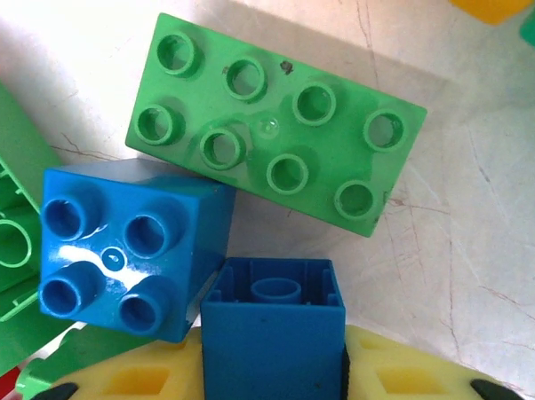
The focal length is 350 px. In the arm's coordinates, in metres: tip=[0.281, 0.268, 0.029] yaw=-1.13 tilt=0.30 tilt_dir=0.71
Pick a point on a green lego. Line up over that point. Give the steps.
Green lego: at (272, 126)
Going straight down, the gripper lands at: (272, 345)
Error right in the image ≈ 0.001 m
Error up in the image ≈ 0.057 m
Image right, in the arm's axes = (cos(yaw), sin(yaw)) = (cos(-1.13), sin(-1.13)) = (0.427, -0.904)
Image up, in the arm's axes = (-sin(yaw), cos(yaw)) = (0.904, 0.427)
Move = error right · image right + error up · image up = 0.001 · (0.427, -0.904) + 0.057 · (0.904, 0.427) = (0.052, 0.023) m
Goal = tip + move = (0.281, 0.268) + (0.052, 0.023) = (0.333, 0.291) m
Distance to move = √(0.052² + 0.023²) = 0.057 m
Lined up before moving (within 0.02 m)? 0.057 ≥ 0.02, so no
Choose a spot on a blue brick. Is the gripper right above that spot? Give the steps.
Blue brick: at (274, 312)
Going straight down, the gripper lands at: (272, 345)
Error right in the image ≈ 0.003 m
Error up in the image ≈ 0.018 m
Image right, in the arm's axes = (cos(yaw), sin(yaw)) = (cos(-1.13), sin(-1.13)) = (0.427, -0.904)
Image up, in the arm's axes = (-sin(yaw), cos(yaw)) = (0.904, 0.427)
Move = error right · image right + error up · image up = 0.003 · (0.427, -0.904) + 0.018 · (0.904, 0.427) = (0.018, 0.005) m
Goal = tip + move = (0.281, 0.268) + (0.018, 0.005) = (0.299, 0.273) m
Distance to move = √(0.018² + 0.005²) = 0.019 m
Lined up (within 0.02 m)? 0.019 < 0.02, so yes
